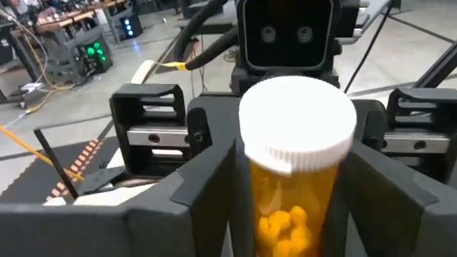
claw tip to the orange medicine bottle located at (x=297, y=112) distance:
4.9 centimetres
